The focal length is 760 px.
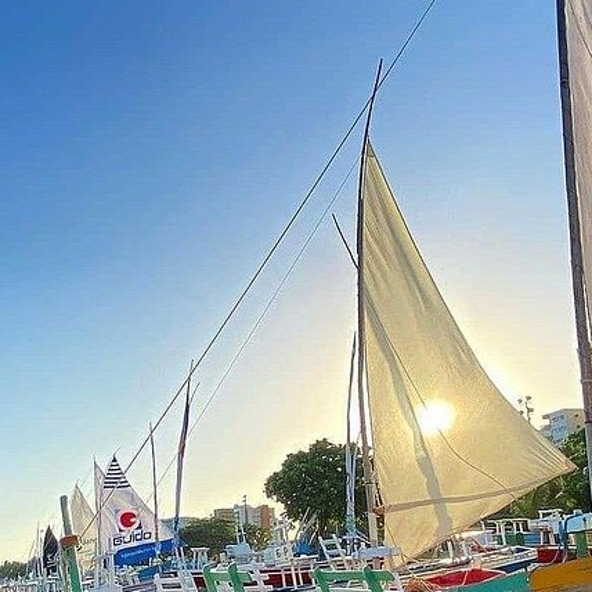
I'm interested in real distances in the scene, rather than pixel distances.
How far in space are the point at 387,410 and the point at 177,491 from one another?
9.55 meters

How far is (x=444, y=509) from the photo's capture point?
1206 centimetres

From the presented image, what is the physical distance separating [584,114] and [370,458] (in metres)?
8.62

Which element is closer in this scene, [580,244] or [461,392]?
[580,244]

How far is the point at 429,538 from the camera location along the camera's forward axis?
12.2m

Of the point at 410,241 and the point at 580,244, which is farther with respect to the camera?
the point at 410,241

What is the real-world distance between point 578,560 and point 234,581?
2892 mm

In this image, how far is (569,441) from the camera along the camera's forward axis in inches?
1523

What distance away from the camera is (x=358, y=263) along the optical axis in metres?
14.5

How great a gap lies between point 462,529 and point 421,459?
1272 millimetres

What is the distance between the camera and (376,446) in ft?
43.5

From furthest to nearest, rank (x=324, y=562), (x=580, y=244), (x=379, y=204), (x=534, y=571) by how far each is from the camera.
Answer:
(x=324, y=562)
(x=379, y=204)
(x=580, y=244)
(x=534, y=571)

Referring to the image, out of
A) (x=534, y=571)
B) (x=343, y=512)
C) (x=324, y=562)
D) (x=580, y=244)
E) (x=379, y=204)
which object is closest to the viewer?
(x=534, y=571)

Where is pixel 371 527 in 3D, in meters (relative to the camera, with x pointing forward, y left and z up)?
(13.36, -1.35, -4.17)

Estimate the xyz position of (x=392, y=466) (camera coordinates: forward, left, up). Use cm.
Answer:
(1281, -163, -293)

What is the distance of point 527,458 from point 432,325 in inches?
110

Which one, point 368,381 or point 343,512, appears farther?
point 343,512

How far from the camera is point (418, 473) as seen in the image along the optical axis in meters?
12.4

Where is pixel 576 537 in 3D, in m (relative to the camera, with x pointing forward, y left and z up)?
(7.25, -2.68, -2.33)

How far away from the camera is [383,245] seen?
1433cm

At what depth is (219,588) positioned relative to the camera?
5779 mm

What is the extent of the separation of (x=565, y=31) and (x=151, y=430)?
74.4ft

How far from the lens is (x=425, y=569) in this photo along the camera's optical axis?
18181mm
